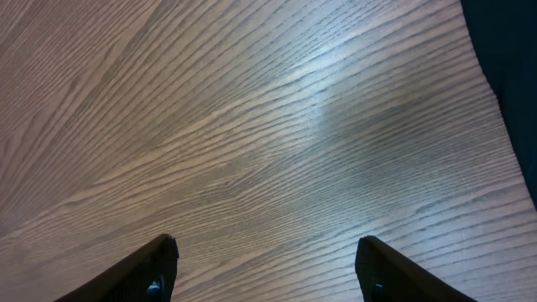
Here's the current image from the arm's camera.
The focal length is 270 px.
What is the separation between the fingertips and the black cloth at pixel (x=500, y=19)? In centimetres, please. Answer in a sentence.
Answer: I'd put it at 22.8 centimetres.
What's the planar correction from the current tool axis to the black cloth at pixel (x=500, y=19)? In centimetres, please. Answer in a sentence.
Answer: Move the gripper 16.4 centimetres right and 7.6 centimetres up.
